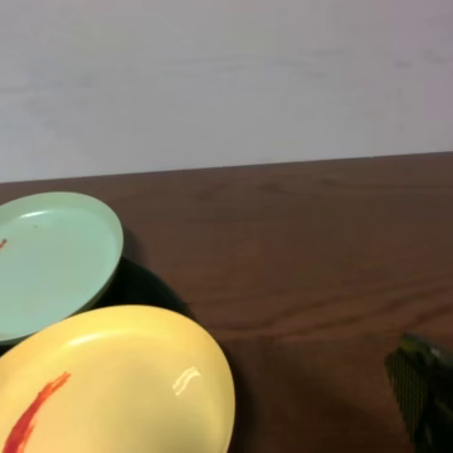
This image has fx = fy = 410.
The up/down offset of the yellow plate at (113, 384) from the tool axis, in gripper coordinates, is 0.14 m down.
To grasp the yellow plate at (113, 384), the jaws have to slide left.
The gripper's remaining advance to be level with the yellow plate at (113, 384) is 0.13 m.
